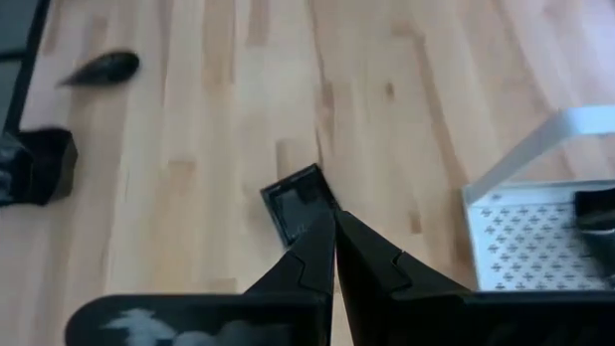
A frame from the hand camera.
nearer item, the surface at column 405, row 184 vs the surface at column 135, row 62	The surface at column 405, row 184.
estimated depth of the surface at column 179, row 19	42 centimetres.
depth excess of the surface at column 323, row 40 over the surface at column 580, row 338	34 centimetres.
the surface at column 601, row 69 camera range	32 centimetres.
